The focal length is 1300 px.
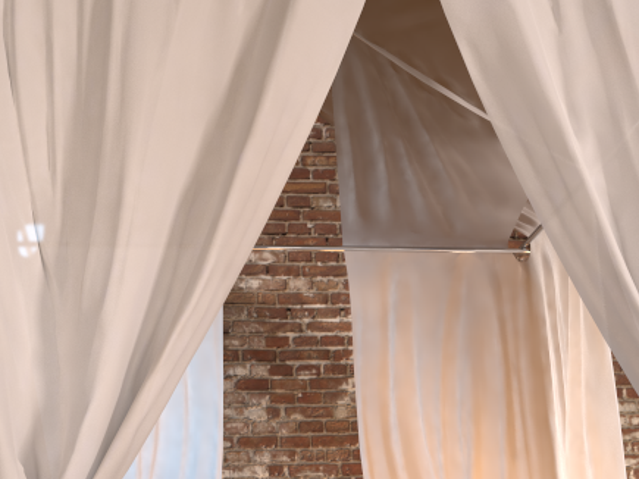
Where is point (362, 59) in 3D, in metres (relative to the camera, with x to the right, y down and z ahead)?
(0.14, -0.56, 4.30)

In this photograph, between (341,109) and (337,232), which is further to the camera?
(337,232)

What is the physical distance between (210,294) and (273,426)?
3539 millimetres

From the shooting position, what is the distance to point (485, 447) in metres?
4.68

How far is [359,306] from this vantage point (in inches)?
187

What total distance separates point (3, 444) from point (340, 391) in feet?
12.5

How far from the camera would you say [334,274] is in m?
6.13

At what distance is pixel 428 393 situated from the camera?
15.4 feet

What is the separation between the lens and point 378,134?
4.49 meters

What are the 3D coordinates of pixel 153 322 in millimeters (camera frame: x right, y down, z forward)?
(-306, 155, 2456)

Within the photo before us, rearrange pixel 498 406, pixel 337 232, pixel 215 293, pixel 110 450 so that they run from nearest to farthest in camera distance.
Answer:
pixel 110 450 → pixel 215 293 → pixel 498 406 → pixel 337 232

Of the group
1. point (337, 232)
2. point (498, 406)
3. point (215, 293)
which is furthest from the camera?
point (337, 232)

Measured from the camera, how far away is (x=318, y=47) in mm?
2577

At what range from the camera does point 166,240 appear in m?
2.46

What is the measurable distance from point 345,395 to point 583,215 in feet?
11.6

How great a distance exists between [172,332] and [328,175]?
3.96 metres

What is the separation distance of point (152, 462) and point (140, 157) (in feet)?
7.37

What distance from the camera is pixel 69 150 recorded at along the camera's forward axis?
8.16 ft

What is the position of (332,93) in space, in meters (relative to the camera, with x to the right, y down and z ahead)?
(0.05, -0.47, 4.41)

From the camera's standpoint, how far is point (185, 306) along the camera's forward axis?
2.36 m

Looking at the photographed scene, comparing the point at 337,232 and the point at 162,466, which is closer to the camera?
the point at 162,466

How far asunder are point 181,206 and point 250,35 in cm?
36

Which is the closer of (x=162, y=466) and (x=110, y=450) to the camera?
(x=110, y=450)
